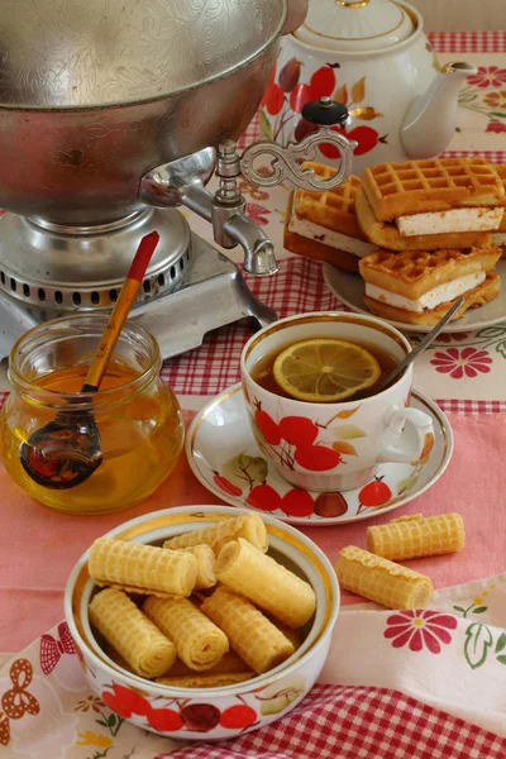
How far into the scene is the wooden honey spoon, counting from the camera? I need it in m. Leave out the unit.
0.97

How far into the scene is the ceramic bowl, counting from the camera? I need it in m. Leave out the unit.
0.81

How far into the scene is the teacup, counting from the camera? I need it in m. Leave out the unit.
0.96

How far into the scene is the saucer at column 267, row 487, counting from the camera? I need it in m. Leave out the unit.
1.00

